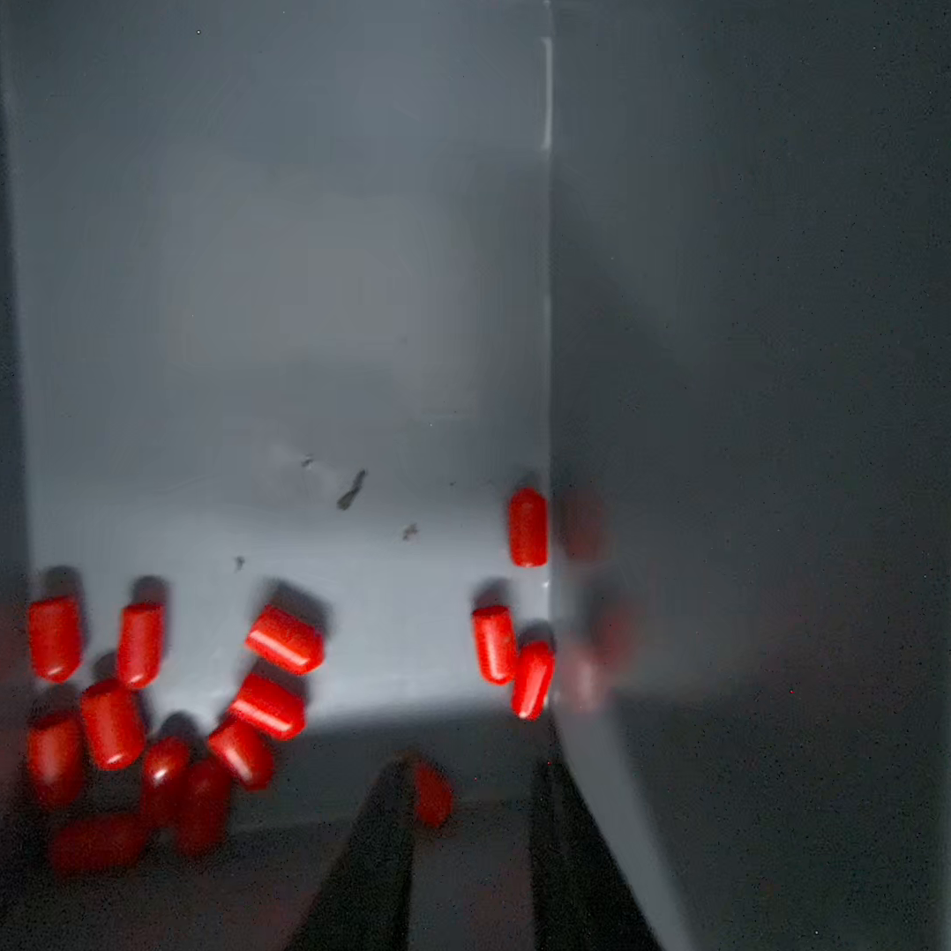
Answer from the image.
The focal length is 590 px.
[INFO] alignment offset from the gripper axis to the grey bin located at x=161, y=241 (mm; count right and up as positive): (-76, 68)
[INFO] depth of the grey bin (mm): 140
